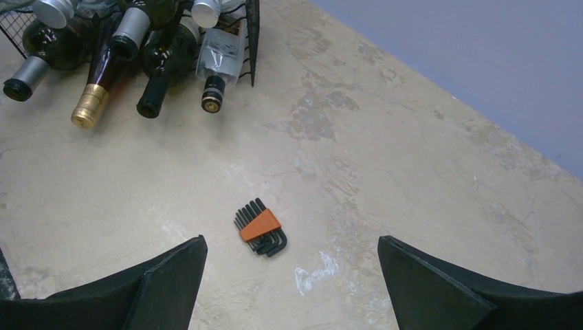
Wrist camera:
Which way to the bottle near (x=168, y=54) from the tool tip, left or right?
left
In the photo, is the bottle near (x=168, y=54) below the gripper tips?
no
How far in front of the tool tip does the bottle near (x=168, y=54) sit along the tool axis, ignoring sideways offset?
about 0.374 m
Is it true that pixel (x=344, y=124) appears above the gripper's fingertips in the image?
yes
